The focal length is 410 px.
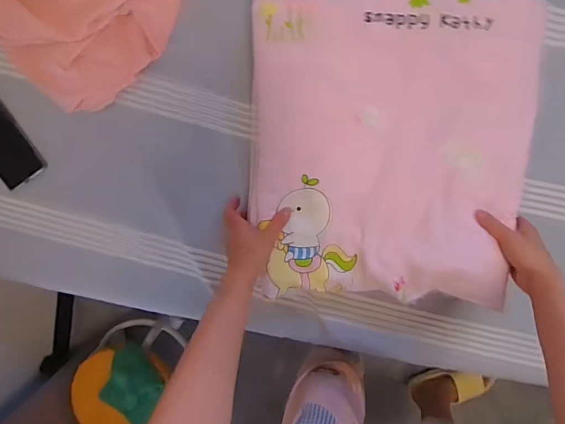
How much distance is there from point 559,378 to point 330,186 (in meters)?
0.334

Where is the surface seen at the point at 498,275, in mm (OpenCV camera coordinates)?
(285, 83, 531)

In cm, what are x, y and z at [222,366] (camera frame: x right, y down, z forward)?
(-6.0, 15.9, 44.8)

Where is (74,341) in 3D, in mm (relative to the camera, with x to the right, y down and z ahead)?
(-583, 360, 1251)

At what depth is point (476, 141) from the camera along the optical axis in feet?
1.697

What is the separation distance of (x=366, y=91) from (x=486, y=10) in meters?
0.174

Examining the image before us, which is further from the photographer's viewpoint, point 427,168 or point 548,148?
point 548,148

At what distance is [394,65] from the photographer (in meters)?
0.521

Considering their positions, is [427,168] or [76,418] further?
[76,418]

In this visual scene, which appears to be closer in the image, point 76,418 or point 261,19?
point 261,19

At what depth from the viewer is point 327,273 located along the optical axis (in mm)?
599

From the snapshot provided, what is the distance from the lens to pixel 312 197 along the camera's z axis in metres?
0.586

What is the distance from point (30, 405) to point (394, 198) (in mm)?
933

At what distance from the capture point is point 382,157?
0.557 metres

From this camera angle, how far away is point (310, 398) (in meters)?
0.733

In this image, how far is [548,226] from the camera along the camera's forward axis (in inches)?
37.99

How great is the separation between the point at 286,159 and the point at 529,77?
33.0 cm

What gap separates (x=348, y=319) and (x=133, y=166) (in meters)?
0.422

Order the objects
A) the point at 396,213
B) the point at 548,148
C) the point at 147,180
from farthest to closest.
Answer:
the point at 548,148 → the point at 147,180 → the point at 396,213

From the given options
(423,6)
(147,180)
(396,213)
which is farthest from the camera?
(147,180)

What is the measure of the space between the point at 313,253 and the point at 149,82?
354 mm

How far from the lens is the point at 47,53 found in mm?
591

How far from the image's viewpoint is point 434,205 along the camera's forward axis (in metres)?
0.549
